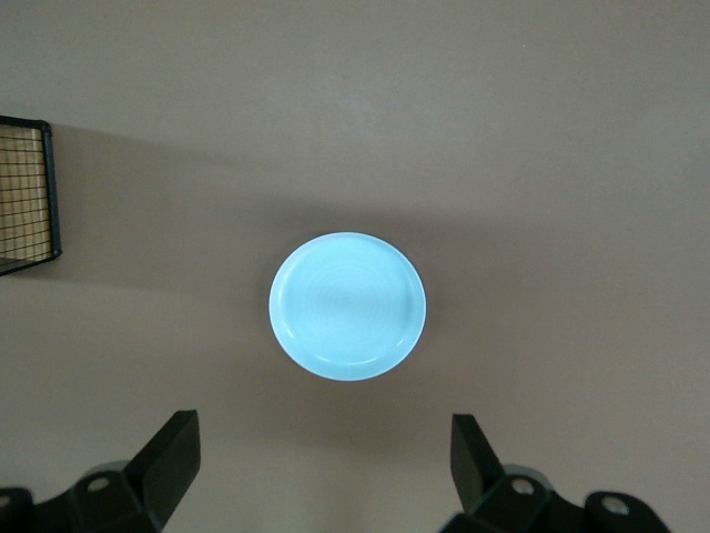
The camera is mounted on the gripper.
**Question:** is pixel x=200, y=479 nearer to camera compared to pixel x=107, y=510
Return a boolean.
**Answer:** false

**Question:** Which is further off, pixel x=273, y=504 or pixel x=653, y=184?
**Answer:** pixel x=273, y=504

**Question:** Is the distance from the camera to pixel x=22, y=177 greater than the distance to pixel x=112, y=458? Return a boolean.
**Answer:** false

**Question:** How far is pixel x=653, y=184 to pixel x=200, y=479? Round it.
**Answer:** 68 centimeters

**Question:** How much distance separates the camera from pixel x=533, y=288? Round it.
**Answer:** 51 centimeters

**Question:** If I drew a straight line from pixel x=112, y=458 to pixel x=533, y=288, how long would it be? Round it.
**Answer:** 60 centimeters

